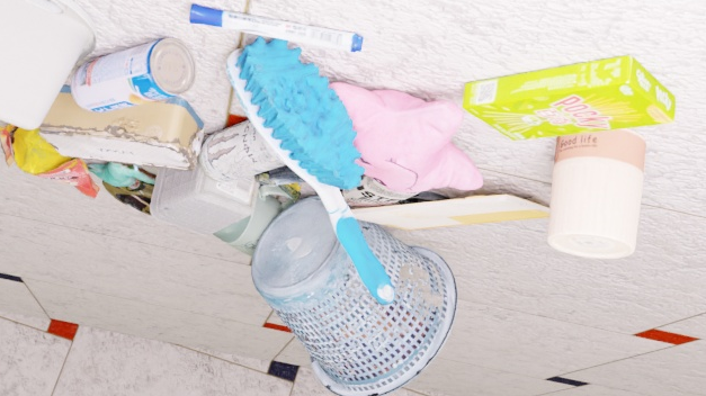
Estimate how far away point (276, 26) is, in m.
0.850
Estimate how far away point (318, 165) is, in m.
0.924
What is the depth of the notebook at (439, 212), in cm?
119.4
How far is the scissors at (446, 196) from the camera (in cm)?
123.3
